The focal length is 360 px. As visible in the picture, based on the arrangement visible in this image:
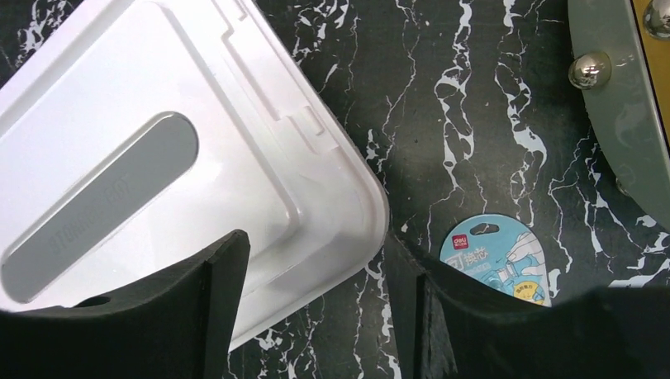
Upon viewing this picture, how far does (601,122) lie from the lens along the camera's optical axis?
239 millimetres

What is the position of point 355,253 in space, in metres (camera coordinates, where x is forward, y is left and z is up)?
(0.167, -0.010, -0.030)

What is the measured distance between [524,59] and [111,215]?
31.4 cm

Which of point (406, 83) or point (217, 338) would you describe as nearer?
point (217, 338)

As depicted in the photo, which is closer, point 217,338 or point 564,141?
point 217,338

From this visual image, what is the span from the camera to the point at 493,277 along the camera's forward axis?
0.955 ft

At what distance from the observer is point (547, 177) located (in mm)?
282

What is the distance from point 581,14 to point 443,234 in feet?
0.595

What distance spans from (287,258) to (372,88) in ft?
0.648

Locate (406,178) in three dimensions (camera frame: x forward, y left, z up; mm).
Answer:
(310, -61, 9)

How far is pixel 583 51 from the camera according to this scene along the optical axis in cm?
24.0

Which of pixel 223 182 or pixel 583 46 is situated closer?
pixel 223 182

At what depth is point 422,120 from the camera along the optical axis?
0.306 m

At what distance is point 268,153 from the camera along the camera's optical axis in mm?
174

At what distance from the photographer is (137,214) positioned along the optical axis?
19.4 cm

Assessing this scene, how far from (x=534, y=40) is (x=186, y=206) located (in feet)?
0.936

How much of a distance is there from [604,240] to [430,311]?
266mm

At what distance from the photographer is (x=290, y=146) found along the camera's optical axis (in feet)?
0.562

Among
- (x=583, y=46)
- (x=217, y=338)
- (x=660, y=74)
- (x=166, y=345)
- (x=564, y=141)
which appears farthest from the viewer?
(x=564, y=141)

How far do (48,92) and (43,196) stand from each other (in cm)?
6.2

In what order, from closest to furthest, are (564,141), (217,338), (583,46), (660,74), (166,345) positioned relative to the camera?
(166,345)
(217,338)
(660,74)
(583,46)
(564,141)

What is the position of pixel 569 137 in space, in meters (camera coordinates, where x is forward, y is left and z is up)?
(0.278, -0.183, 0.041)

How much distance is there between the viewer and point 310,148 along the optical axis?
16.9cm
